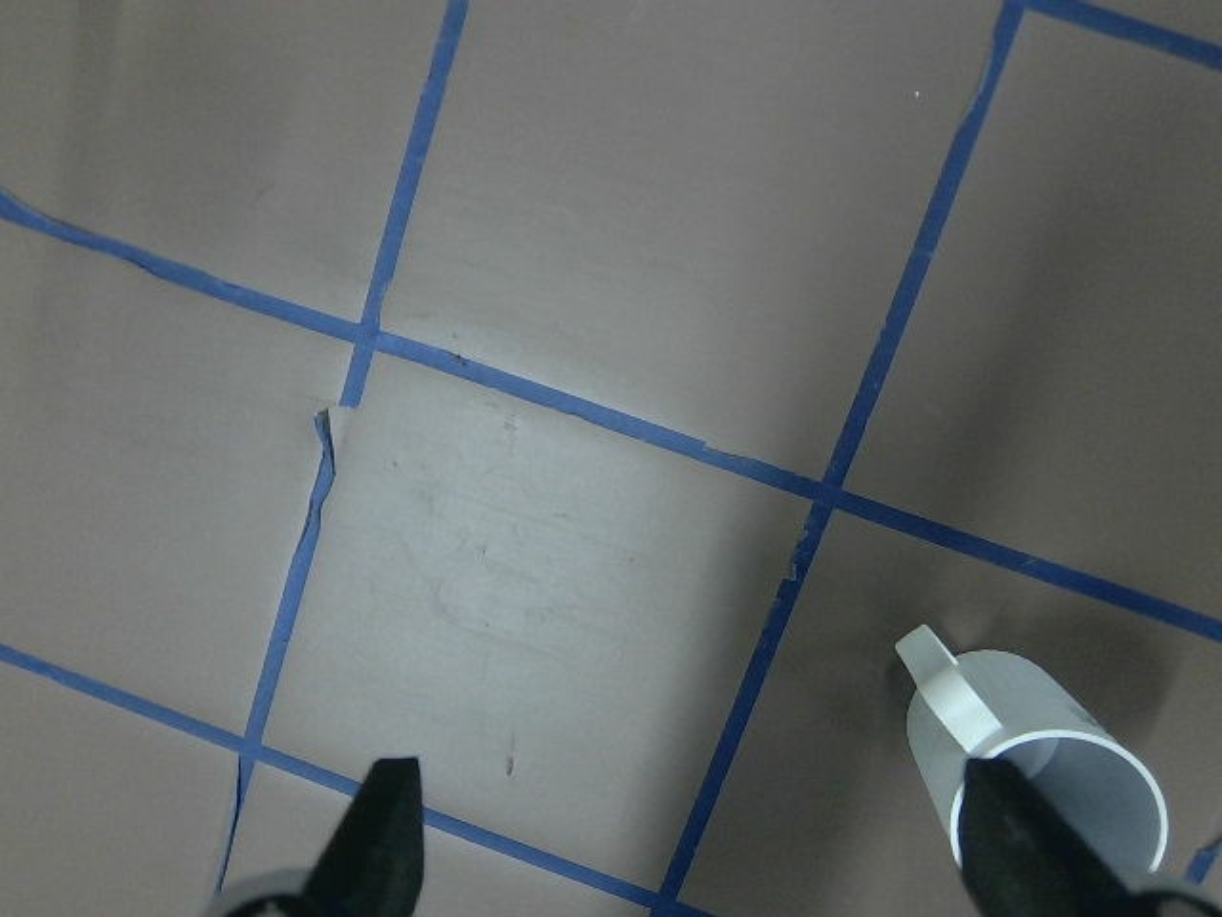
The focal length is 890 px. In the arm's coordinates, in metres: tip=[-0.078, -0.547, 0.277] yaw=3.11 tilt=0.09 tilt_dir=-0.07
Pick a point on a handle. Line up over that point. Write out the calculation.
Handle: pixel (930, 663)
Where the gripper would land: (697, 514)
Error right in the image ~ 0.102 m
Error up in the image ~ -0.058 m
Image right, in the arm's axes = (cos(yaw), sin(yaw)) = (cos(3.11), sin(3.11)) = (-1.000, 0.032)
Image up, in the arm's axes = (-sin(yaw), cos(yaw)) = (-0.032, -1.000)
Move = error right * image right + error up * image up = 0.102 * (-1.000, 0.032) + (-0.058) * (-0.032, -1.000) = (-0.100, 0.061) m
New position = tip + move = (-0.078, -0.547) + (-0.100, 0.061) = (-0.178, -0.486) m
Distance to move = sqrt((-0.100)**2 + 0.061**2) = 0.117 m
Lined up before moving (within 0.02 m)? 0.117 >= 0.02, so no
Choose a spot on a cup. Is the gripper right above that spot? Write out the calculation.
Cup: pixel (982, 705)
Where the gripper would land: (697, 514)
Error right in the image ~ 0.115 m
Error up in the image ~ -0.064 m
Image right, in the arm's axes = (cos(yaw), sin(yaw)) = (cos(3.11), sin(3.11)) = (-1.000, 0.032)
Image up, in the arm's axes = (-sin(yaw), cos(yaw)) = (-0.032, -1.000)
Move = error right * image right + error up * image up = 0.115 * (-1.000, 0.032) + (-0.064) * (-0.032, -1.000) = (-0.113, 0.068) m
New position = tip + move = (-0.078, -0.547) + (-0.113, 0.068) = (-0.191, -0.479) m
Distance to move = sqrt((-0.113)**2 + 0.068**2) = 0.132 m
Lined up (within 0.02 m)? 0.132 >= 0.02, so no
